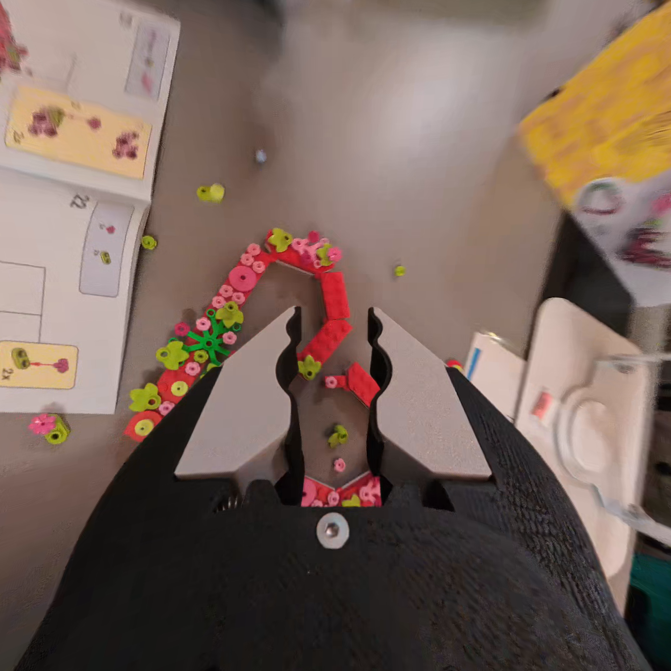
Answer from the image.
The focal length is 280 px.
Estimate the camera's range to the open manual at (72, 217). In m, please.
About 0.147 m
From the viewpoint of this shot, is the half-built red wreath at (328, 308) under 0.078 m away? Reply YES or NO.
NO
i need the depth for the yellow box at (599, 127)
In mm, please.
About 240 mm
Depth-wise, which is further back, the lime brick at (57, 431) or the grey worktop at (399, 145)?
The grey worktop
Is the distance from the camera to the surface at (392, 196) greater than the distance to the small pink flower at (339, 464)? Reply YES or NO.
YES
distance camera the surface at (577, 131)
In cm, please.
About 25.2 cm
